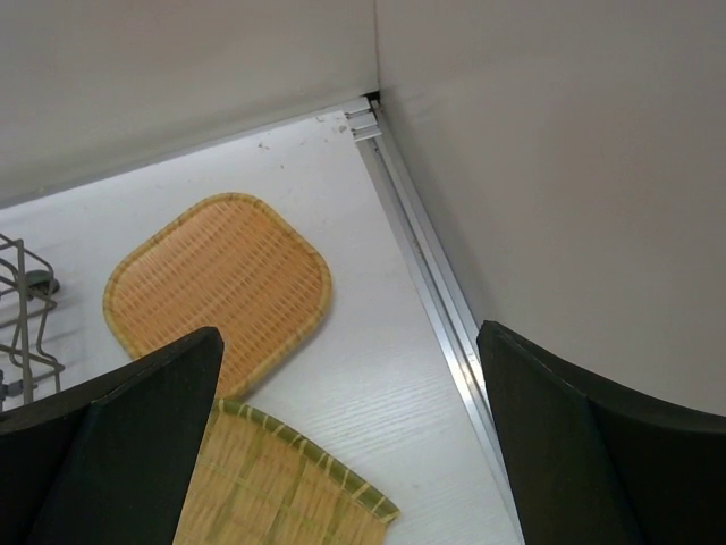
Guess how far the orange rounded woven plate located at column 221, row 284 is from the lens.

~45.9 cm

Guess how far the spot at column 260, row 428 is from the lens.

~37.6 cm

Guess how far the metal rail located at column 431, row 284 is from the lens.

~47.4 cm

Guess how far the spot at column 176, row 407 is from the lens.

~11.3 cm

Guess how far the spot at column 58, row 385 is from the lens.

~43.0 cm

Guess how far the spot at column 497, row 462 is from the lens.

~38.8 cm

